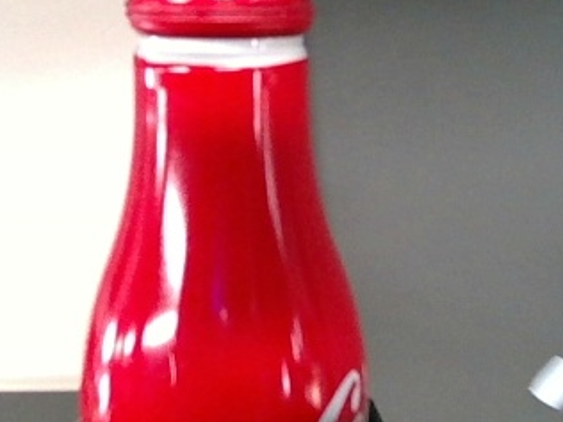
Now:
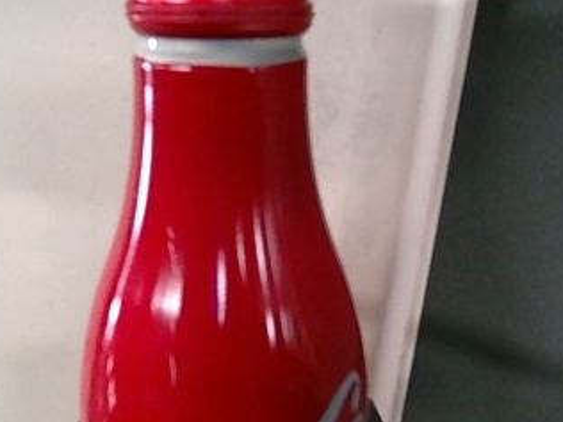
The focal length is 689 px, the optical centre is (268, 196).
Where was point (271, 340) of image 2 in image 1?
moved
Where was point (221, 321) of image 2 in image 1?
moved
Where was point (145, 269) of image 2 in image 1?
moved
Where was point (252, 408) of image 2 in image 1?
moved
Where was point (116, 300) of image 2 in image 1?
moved
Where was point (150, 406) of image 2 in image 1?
moved
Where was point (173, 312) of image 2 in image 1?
moved
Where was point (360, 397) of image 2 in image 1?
on the gripper
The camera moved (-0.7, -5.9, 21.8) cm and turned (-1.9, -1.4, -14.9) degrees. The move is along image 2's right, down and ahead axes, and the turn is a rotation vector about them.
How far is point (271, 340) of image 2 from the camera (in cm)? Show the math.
Same point in image 1: it moved, so can't triangulate
Estimated depth ≈ 10.1 cm
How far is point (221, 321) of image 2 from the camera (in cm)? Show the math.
Same point in image 1: it moved, so can't triangulate
Estimated depth ≈ 9.9 cm
